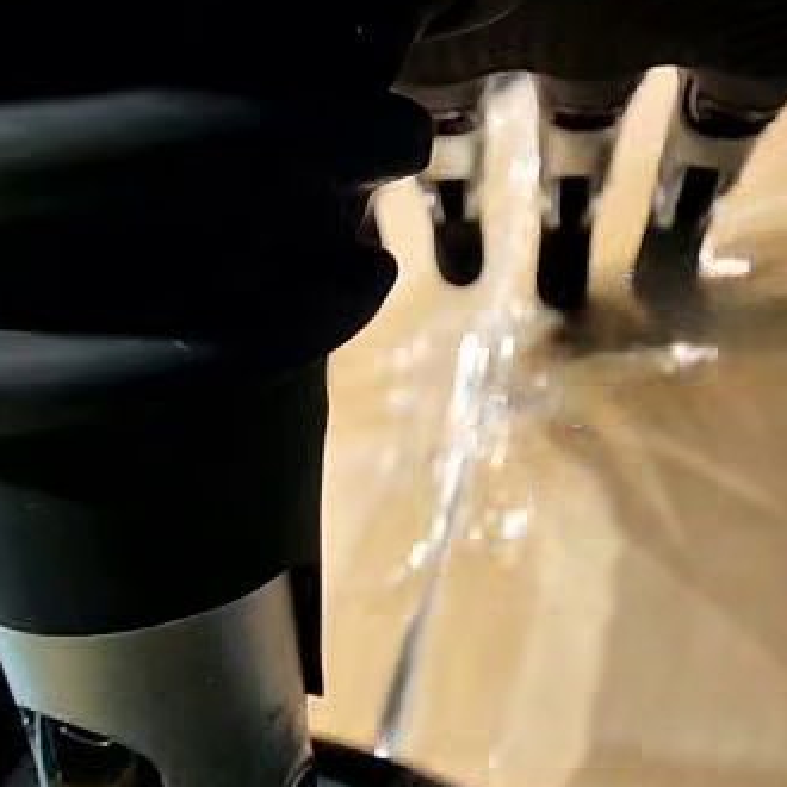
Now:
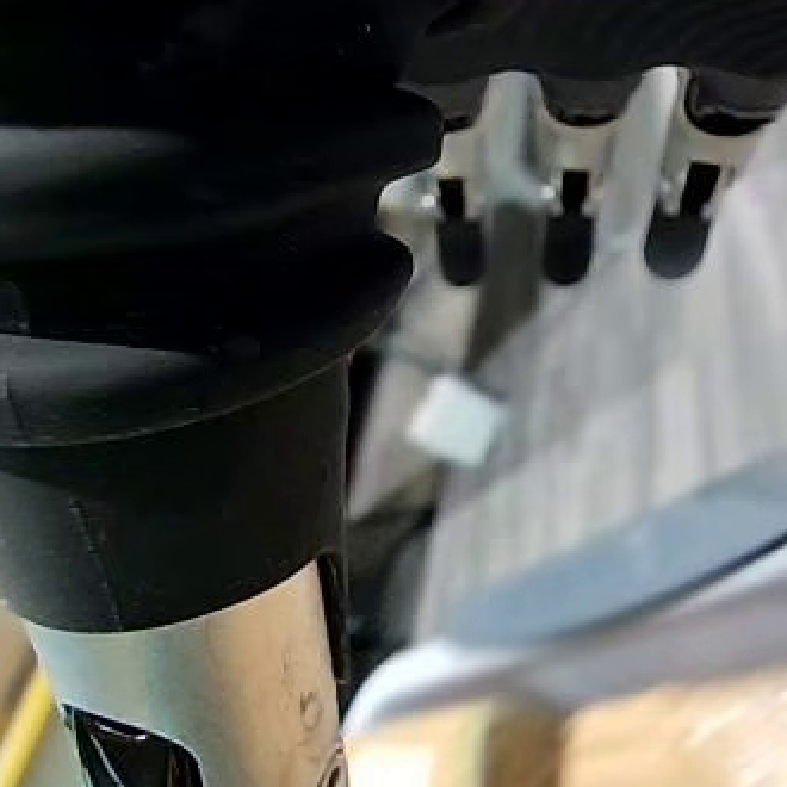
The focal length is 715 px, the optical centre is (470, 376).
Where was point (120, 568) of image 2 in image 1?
on the gripper
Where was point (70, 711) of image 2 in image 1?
on the gripper
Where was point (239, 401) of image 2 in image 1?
on the gripper
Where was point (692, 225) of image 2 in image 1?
on the gripper
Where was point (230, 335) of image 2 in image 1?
on the gripper
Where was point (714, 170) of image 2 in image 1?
on the gripper
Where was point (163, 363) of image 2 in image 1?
on the gripper
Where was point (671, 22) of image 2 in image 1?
on the gripper
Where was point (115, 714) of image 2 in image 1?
on the gripper
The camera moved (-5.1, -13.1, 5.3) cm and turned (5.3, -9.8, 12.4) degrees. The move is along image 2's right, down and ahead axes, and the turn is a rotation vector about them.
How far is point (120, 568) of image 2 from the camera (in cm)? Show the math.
Match in image 1: it moves with the camera, so can't triangulate
Depth by eye ≈ 6.7 cm
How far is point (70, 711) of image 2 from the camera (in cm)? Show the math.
Match in image 1: it moves with the camera, so can't triangulate
Depth by eye ≈ 7.6 cm
